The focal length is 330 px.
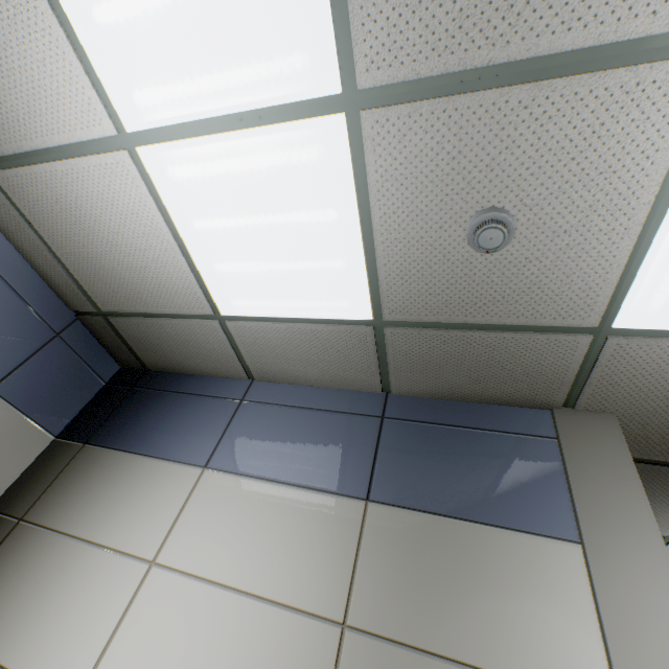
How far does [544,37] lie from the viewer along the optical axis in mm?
917

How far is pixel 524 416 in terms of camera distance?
1.90 metres

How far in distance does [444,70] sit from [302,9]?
1.53 feet

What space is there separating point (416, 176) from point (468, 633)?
1749 millimetres

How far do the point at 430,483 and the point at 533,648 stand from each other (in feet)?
2.20

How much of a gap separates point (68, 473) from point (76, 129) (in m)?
2.02

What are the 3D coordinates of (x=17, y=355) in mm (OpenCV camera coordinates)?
(-2071, 140, 2184)

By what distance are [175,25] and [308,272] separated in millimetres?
994

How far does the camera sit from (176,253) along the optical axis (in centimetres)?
182

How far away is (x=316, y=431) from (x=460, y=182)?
1543 millimetres

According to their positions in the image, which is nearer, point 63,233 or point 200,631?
point 200,631

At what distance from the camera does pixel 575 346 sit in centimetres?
156

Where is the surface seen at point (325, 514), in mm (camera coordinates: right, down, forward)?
(-45, 915, 1698)

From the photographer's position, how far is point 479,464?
1745mm

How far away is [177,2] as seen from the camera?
107 cm

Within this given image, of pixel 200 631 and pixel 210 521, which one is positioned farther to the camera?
pixel 210 521

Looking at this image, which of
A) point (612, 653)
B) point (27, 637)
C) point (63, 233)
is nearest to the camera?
point (612, 653)

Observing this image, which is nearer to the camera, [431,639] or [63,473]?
[431,639]

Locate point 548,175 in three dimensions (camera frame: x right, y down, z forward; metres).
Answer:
(0.72, -0.54, 1.13)

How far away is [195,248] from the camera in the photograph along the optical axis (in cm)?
175

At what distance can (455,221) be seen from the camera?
131 centimetres

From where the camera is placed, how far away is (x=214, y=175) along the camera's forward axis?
1445 mm

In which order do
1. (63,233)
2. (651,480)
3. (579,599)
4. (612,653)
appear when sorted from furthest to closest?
(651,480), (63,233), (579,599), (612,653)
